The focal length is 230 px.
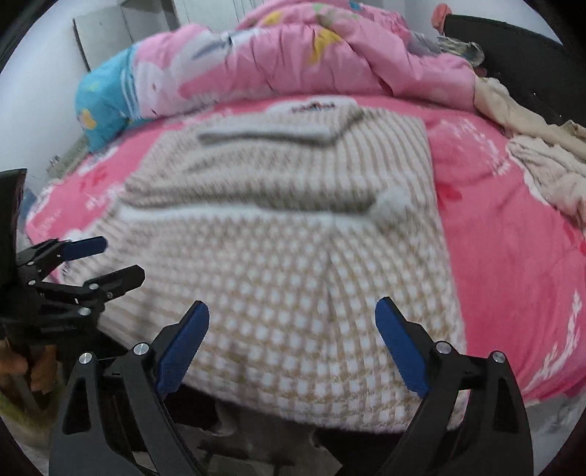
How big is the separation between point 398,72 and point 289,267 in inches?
19.10

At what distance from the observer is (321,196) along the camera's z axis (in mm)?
189

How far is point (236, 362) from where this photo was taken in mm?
138

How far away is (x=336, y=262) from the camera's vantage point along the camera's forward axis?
6.87 inches

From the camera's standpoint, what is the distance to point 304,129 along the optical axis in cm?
24.3

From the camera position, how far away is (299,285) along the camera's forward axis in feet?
0.549

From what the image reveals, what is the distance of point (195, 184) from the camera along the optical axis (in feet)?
0.739

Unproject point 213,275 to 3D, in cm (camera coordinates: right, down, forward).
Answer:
(-6.4, 2.7, 17.8)

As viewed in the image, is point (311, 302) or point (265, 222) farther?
point (265, 222)

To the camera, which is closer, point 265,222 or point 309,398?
point 309,398

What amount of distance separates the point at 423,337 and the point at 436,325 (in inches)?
3.04

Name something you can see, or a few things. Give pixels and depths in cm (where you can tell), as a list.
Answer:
- blue pillow (98, 106)
- pink bed sheet (513, 264)
- crumpled pink quilt (293, 55): 38.5 cm
- checked garment (293, 256): 17.7 cm

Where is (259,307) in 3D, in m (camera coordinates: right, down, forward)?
(-0.023, 0.048, 0.162)

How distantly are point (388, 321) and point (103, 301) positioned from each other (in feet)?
0.568

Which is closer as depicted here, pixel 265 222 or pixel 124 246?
pixel 265 222

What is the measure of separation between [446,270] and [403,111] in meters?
0.371

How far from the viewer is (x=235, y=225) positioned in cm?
19.2

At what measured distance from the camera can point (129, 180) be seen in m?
0.270
